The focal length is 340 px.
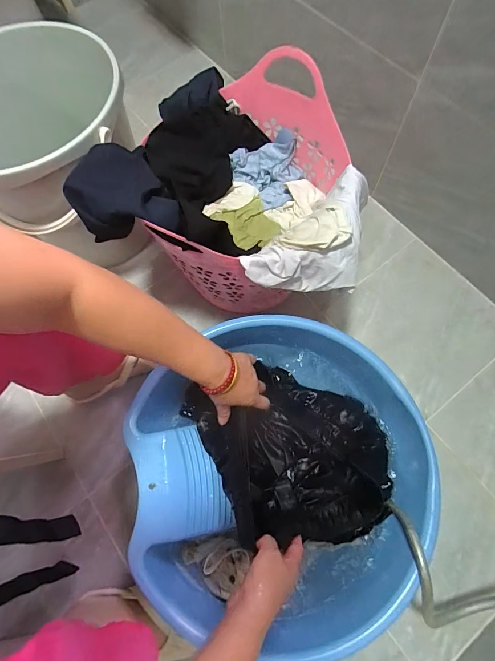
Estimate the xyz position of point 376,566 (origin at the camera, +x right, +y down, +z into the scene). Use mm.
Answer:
(201, 366, 522)

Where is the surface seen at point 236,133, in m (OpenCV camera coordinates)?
(-0.020, -0.366, 0.627)

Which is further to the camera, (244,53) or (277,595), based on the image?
(244,53)

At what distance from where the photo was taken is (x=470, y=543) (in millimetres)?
615

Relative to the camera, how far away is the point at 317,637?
0.448 meters

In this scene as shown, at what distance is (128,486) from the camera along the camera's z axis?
0.679 meters

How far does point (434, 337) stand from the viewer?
743 mm

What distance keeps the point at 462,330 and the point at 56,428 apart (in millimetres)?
909

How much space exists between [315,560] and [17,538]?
1.457 ft

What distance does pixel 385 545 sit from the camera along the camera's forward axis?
539 mm

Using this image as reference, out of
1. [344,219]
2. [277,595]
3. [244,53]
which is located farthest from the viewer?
[244,53]

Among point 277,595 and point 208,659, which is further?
point 277,595

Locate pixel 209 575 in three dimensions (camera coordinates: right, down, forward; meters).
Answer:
(-0.062, 0.394, 0.541)

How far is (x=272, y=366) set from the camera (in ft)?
2.174

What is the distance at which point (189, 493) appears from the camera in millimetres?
512

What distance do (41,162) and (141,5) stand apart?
3.833 feet

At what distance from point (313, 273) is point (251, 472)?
0.344 meters

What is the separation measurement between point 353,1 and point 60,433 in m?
1.072

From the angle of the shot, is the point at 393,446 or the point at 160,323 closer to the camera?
the point at 160,323

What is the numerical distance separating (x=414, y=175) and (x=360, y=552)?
0.760 metres

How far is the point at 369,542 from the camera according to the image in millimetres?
556

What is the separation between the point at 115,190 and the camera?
45.5 cm

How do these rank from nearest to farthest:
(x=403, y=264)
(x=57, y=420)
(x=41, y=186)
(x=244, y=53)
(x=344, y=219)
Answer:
1. (x=344, y=219)
2. (x=41, y=186)
3. (x=57, y=420)
4. (x=403, y=264)
5. (x=244, y=53)
